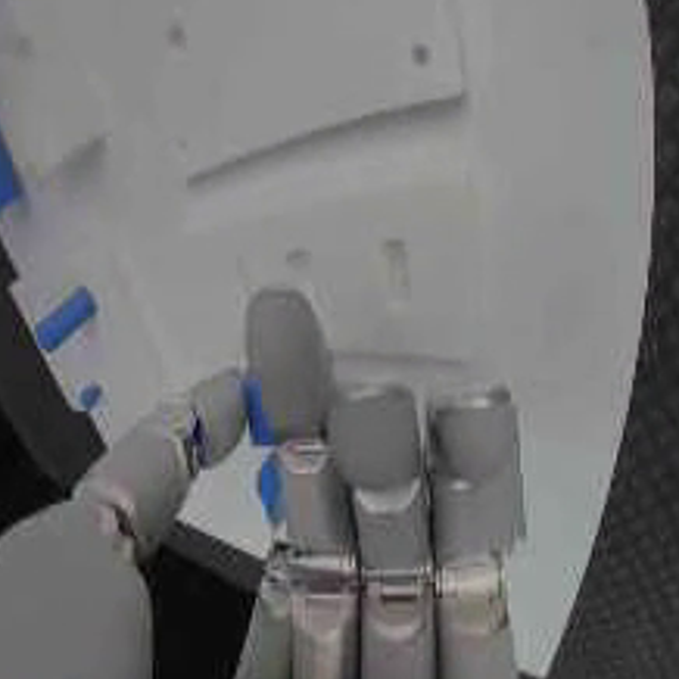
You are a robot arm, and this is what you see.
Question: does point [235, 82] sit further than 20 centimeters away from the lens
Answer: No.

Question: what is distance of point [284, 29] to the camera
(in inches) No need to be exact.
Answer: I'd say 5 inches.

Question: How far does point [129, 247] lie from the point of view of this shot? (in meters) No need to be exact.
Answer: Looks like 0.21 meters.

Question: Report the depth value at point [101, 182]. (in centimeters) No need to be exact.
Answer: It's 20 centimeters away.

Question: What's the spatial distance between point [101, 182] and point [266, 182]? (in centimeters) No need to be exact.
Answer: Best guess: 10 centimeters.

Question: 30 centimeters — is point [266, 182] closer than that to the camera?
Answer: Yes.

